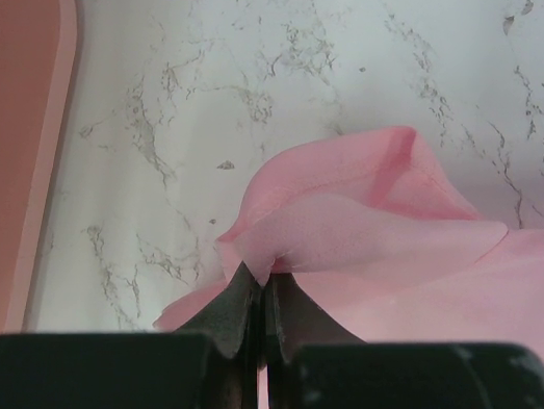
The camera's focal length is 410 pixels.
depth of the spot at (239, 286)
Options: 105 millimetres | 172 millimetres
105 millimetres
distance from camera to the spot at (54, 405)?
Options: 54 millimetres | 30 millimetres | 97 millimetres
30 millimetres
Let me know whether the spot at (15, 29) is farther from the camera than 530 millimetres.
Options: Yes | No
No
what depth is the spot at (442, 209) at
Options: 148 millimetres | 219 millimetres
219 millimetres
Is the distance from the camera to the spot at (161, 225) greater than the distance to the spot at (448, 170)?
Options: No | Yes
Yes
